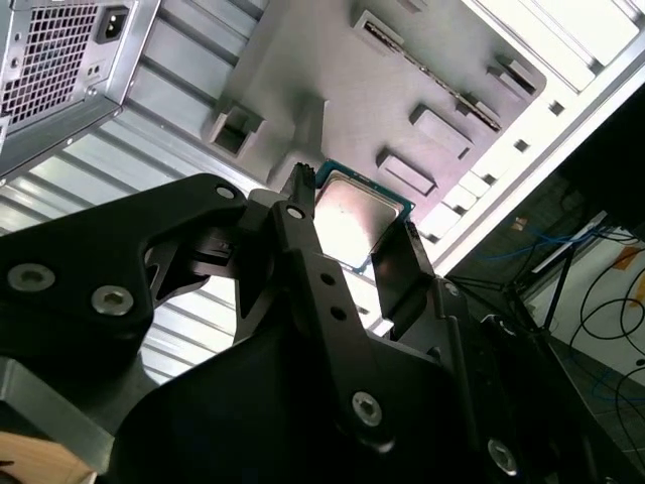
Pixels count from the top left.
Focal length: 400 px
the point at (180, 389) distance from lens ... 6.0 centimeters
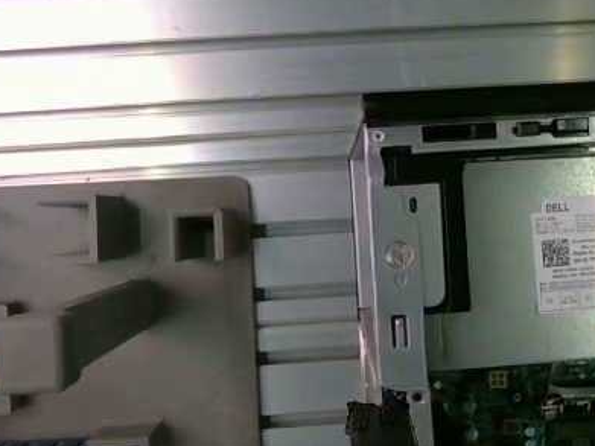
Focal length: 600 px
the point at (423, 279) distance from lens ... 20.9 centimeters
